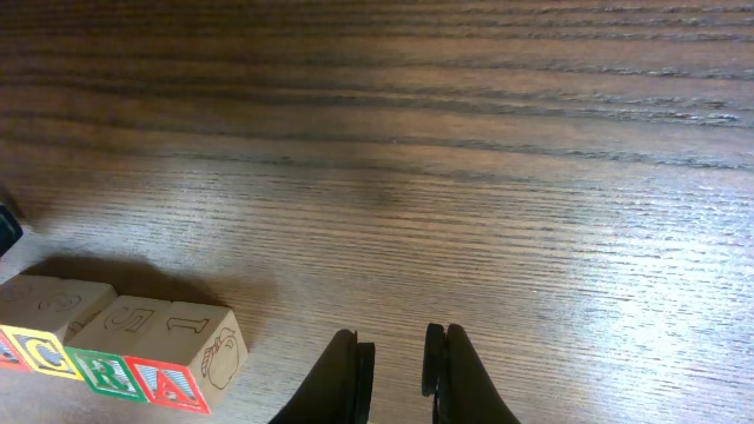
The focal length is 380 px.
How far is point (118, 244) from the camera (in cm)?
16.0
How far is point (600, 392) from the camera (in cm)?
13.8
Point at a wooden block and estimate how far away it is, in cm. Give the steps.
Position in the image: (108, 337)
Endpoints: (101, 393), (124, 296)
Size in the image = √((124 - 101)² + (393 - 296)²) = 100 px
True size ≈ 4.1 cm
Distance from the camera = focal length · true size / size in the image = 380 · 4.1 / 100 = 15.6 cm
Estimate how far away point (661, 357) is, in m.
0.123
